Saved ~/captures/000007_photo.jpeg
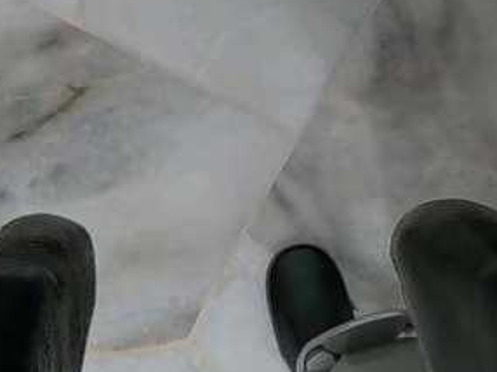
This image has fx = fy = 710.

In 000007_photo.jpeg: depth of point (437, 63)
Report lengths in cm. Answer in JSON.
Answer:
{"estimate_cm": 65.3}
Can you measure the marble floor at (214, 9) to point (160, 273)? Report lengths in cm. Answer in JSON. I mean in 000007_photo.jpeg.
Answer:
{"estimate_cm": 24.9}
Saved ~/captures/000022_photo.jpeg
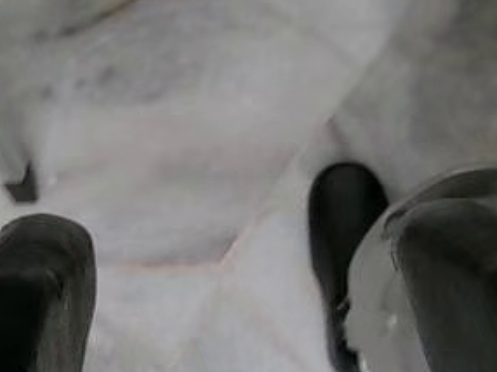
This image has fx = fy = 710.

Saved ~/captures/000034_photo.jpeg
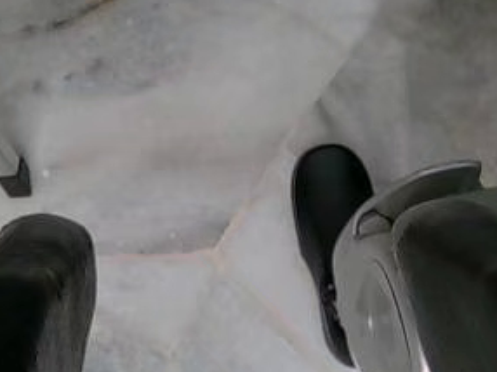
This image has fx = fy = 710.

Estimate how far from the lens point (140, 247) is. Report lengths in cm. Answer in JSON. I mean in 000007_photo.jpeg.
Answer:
{"estimate_cm": 65.1}
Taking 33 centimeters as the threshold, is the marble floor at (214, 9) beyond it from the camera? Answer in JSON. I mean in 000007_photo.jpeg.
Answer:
{"estimate": true}
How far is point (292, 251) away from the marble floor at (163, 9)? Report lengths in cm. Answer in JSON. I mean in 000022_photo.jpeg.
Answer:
{"estimate_cm": 24.2}
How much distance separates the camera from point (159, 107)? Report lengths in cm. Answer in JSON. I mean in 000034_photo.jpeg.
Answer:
{"estimate_cm": 63.4}
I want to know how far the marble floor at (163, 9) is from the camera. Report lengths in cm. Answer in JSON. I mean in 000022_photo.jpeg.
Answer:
{"estimate_cm": 62.2}
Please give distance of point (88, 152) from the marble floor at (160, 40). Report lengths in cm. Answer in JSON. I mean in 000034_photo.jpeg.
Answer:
{"estimate_cm": 12.0}
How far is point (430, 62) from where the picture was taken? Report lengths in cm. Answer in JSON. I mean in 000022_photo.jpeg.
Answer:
{"estimate_cm": 62.3}
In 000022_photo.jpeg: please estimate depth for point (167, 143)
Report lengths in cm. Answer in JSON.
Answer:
{"estimate_cm": 63.0}
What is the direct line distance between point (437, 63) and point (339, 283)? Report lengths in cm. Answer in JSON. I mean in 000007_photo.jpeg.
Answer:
{"estimate_cm": 21.8}
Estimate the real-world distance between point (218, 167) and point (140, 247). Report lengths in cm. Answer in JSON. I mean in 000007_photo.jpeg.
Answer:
{"estimate_cm": 10.4}
